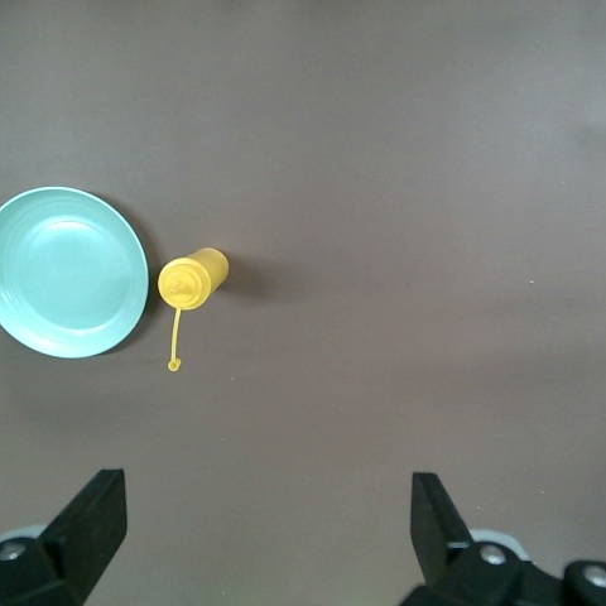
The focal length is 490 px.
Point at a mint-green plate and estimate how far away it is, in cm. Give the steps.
Pixel: (62, 264)
Opposite edges: (5, 329), (120, 214)
Size in pixels = √((120 - 5)² + (329 - 214)²) = 163 px
Physical size ≈ 19.7 cm
Depth = focal length · physical size / size in pixels = 490 · 19.7 / 163 = 59.2 cm
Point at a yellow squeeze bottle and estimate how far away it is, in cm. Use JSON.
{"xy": [191, 278], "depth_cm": 43.2}
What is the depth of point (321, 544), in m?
0.657
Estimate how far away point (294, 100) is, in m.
0.542
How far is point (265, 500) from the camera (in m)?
0.644
